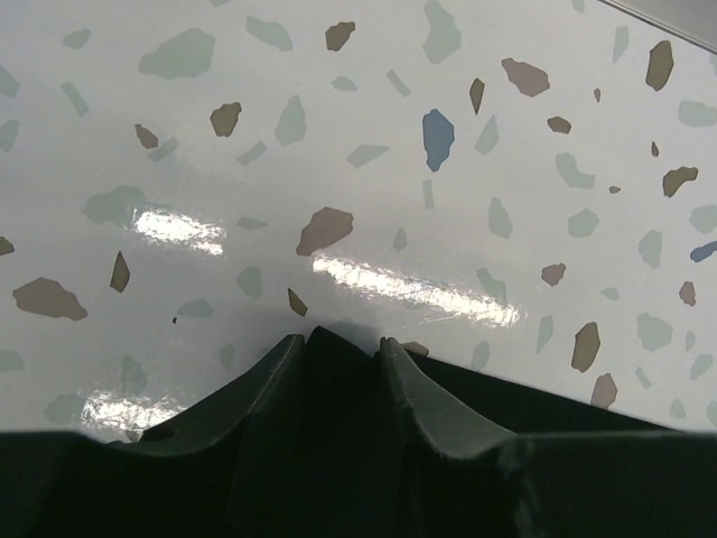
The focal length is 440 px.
1. How far back from the lens is the surface at x=504, y=170?
16.5 cm
2. What distance is the surface at x=104, y=490 from the camera at?
3.8 cm
3. Camera-to-surface at x=384, y=278 range?
15.7 cm
4. If I'm looking through this camera, how far away is the surface at x=301, y=30?
14.7 cm
5. How far does the surface at x=545, y=377 lie from the point of view of this shot?
17.3 cm
